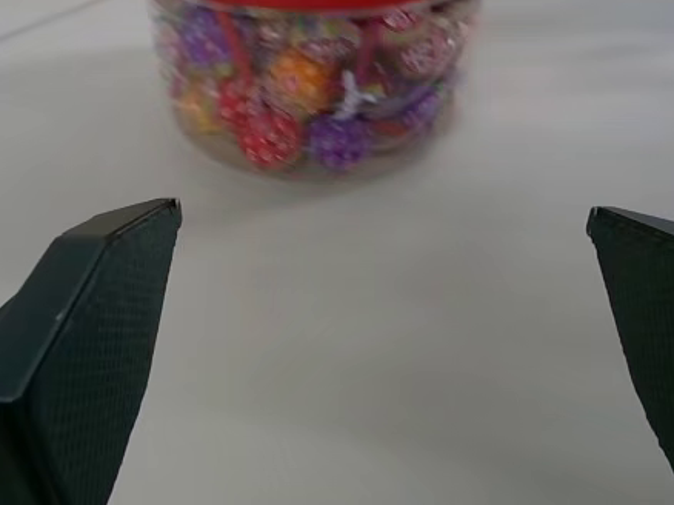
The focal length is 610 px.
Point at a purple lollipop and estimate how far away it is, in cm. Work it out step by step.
Pixel: (339, 145)
Edges: (310, 143), (370, 143)
Size in pixels = 370 - 310 = 60 px
Real size ≈ 2.1 cm
Depth = focal length × real size / size in pixels = 610 × 2.1 / 60 = 21.4 cm
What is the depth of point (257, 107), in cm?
20.7
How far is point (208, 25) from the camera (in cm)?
19.2
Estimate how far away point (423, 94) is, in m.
0.210
